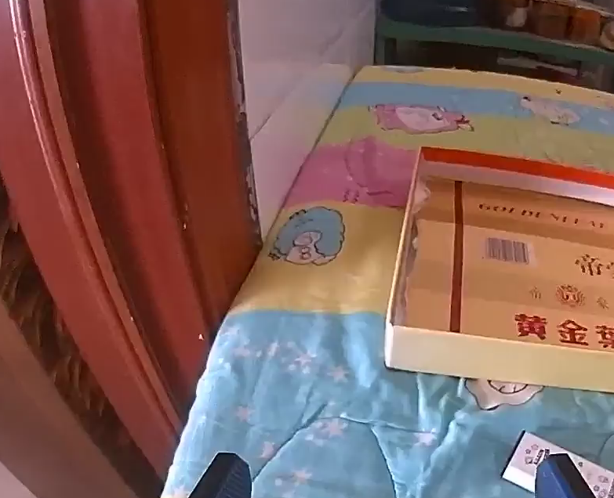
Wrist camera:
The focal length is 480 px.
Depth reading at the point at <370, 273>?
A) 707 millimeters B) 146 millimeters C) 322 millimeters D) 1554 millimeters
C)
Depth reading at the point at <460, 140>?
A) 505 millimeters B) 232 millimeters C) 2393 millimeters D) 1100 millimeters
A)
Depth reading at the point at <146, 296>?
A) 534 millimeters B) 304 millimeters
B)
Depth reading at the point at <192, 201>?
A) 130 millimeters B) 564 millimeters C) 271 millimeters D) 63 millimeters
C)
